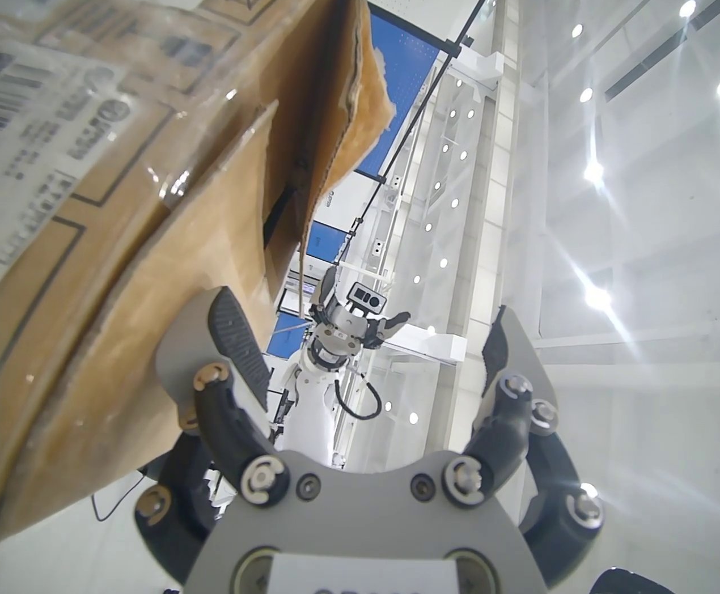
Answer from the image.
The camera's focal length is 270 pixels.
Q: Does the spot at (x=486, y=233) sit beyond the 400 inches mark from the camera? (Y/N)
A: N.
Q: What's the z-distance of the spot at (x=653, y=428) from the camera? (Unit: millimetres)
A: 2985 millimetres.
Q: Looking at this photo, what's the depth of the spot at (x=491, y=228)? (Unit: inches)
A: 219.2 inches.
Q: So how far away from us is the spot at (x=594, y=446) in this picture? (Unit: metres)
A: 3.559 metres.
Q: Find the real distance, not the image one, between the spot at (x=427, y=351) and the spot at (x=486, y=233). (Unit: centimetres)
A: 275.9 centimetres.
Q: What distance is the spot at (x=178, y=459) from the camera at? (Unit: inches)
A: 3.0 inches.
